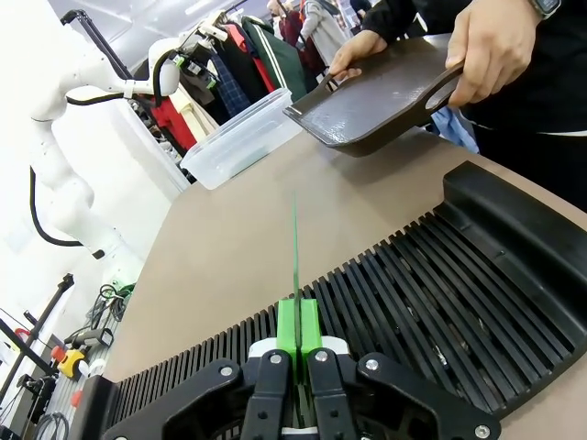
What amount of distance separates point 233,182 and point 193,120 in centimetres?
129.7

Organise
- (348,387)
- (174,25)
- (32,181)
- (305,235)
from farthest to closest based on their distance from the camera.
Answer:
(174,25) → (32,181) → (305,235) → (348,387)

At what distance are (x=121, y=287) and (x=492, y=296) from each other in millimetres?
1003

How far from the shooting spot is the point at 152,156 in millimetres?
2055

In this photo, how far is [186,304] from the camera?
0.43 m

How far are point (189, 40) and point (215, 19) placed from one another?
1.21m

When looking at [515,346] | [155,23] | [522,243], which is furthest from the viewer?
[155,23]

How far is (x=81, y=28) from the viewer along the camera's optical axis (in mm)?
1716

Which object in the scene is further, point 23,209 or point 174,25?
point 174,25

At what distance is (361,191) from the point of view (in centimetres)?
41.3

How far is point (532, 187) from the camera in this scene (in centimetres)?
25.1

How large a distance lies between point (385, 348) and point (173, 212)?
787mm

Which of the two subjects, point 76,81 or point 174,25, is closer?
point 76,81

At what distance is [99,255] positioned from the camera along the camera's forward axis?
0.89 meters

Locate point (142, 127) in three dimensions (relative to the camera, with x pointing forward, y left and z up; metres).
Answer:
(2.090, 1.057, 0.692)

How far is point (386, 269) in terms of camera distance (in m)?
0.26

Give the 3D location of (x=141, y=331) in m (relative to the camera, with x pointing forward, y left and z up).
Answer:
(0.447, 0.229, -0.158)

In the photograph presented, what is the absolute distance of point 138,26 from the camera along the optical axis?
138.77 inches

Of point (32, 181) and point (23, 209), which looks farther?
point (23, 209)

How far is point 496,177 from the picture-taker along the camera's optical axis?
8.80 inches

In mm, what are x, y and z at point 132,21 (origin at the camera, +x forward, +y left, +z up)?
(3219, 2001, 2550)

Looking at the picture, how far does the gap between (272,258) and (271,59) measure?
1.58 m

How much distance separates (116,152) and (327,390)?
2.08m
